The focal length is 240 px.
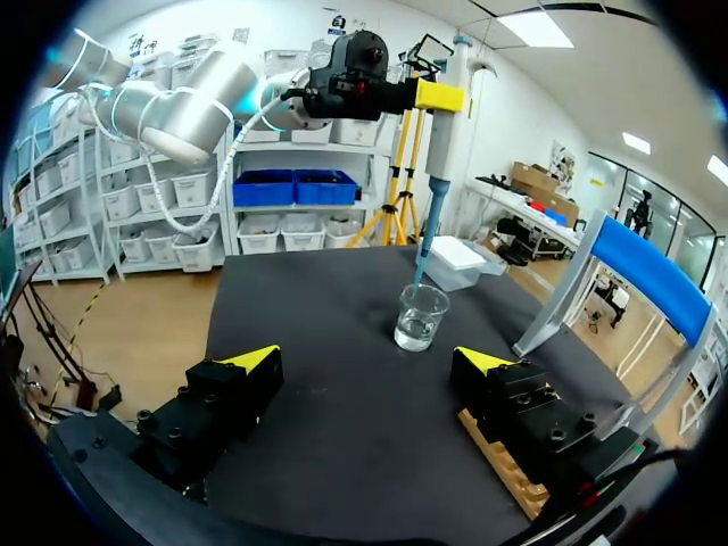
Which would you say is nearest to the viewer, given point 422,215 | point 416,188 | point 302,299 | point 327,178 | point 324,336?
point 324,336

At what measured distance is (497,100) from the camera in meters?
2.15

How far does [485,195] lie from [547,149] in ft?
7.69

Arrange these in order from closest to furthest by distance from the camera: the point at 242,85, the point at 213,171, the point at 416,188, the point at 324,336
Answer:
the point at 242,85, the point at 324,336, the point at 213,171, the point at 416,188

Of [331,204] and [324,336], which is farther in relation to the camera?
[331,204]

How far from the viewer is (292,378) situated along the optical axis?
0.27 meters

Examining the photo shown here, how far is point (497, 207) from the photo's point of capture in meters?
2.85

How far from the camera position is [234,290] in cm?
39.1

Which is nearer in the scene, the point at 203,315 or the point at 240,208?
the point at 203,315

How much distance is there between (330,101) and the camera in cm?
21.4

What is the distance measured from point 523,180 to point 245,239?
3.26 m

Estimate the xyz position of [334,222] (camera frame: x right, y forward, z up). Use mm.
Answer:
(-266, 1848, 338)

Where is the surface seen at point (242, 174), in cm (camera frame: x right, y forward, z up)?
(-102.6, 166.1, 73.9)

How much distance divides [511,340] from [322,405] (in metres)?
0.34

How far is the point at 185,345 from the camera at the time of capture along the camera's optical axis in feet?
3.32

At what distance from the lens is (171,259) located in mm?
1370

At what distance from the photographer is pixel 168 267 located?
1.39m

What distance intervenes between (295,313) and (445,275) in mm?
299

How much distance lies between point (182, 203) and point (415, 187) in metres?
2.17

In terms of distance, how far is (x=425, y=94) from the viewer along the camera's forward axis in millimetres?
155

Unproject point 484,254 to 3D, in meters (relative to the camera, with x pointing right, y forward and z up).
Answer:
(0.303, 0.583, 0.030)

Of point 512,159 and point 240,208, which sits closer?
point 240,208

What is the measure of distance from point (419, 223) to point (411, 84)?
101.26 inches
